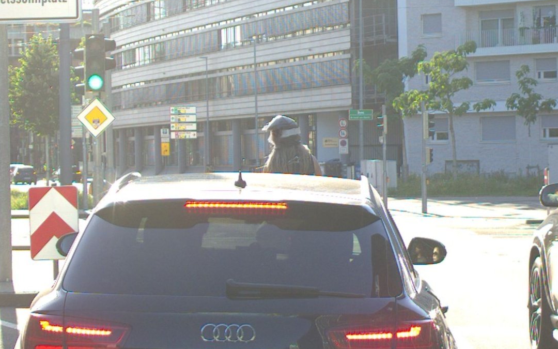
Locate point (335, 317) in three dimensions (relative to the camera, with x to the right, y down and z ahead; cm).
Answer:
(21, 52, 653)

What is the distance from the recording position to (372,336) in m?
6.58

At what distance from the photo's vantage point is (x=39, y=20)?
1939 centimetres

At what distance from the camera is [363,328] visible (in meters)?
6.64

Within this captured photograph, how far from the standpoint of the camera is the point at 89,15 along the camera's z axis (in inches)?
762

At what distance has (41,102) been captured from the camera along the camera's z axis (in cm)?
7245

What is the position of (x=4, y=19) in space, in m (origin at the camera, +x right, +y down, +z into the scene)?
(-2.99, -1.68, 19.41)

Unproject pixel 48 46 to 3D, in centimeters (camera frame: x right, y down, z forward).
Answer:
(-941, -518, 7258)

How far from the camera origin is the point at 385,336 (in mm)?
6573

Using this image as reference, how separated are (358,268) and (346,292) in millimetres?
212

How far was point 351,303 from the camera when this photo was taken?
6650 mm

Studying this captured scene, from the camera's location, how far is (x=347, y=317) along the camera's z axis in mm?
6558

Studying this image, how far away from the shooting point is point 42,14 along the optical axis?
63.6ft
